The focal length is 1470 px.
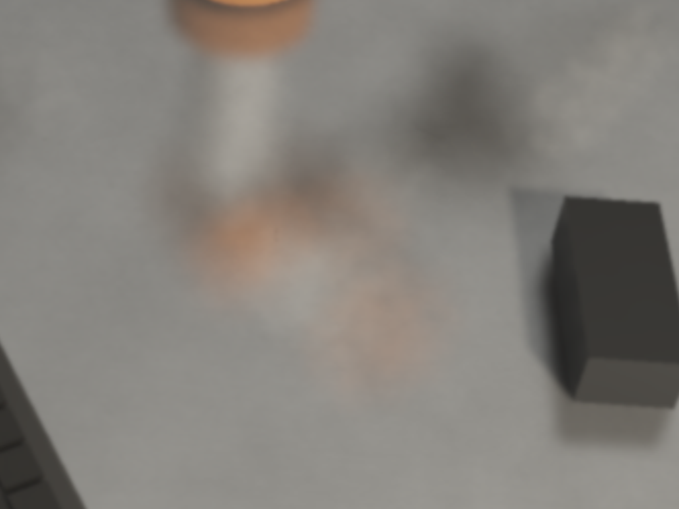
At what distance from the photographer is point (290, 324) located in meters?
0.625

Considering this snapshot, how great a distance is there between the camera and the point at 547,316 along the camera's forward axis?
2.114 feet

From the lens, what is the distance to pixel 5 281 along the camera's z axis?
625 millimetres

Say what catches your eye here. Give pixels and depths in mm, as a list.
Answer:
- block (620, 304): 614 mm

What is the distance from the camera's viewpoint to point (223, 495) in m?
0.562
